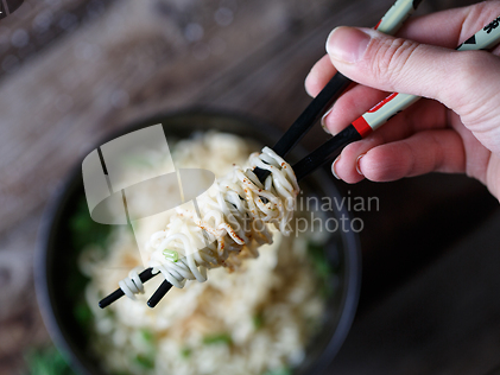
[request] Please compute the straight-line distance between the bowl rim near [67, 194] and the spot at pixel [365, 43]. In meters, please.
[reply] Approx. 0.152 m.
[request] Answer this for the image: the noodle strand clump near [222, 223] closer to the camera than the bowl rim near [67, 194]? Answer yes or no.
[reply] Yes.
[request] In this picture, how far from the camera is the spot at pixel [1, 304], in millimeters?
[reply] Approx. 306 mm.
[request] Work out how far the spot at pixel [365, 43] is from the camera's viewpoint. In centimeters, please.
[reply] Approx. 22.3 cm.
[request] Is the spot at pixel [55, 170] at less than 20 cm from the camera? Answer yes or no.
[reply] No.
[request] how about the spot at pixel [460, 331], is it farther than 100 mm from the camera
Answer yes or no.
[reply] Yes.
